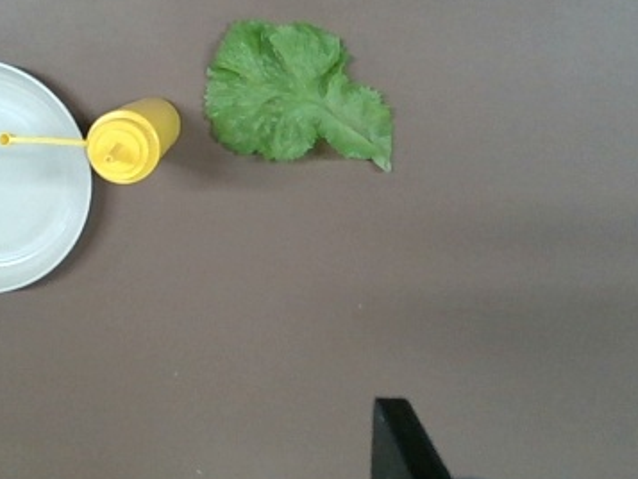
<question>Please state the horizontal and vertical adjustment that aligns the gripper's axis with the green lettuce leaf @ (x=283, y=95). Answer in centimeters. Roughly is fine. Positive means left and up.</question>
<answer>-6, 7</answer>
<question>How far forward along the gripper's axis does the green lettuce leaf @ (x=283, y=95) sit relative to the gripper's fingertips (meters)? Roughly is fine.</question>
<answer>0.40</answer>
